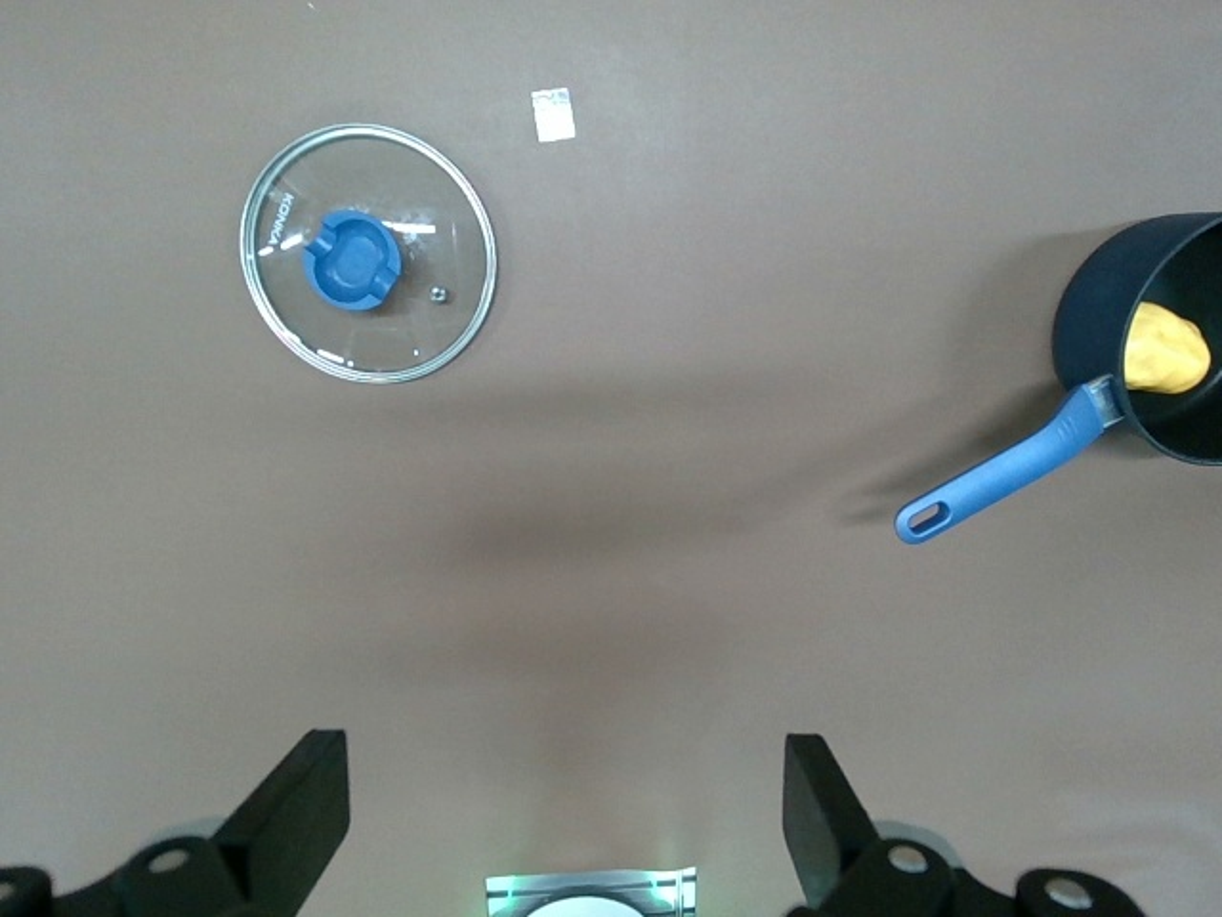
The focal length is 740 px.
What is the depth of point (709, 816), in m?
0.670
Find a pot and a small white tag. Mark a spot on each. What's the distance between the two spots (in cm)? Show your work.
Pot: at (1156, 411), depth ≈ 53.1 cm
Small white tag: at (552, 115), depth ≈ 48.5 cm
Difference across the image ≈ 47.3 cm
Depth difference = 53.1 − 48.5 = 4.6 cm
Straight-line distance = √(difference across the image² + depth difference²) = √(47.3² + 4.6²) = 47.5 cm
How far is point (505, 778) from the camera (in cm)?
64.8
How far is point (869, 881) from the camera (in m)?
0.099
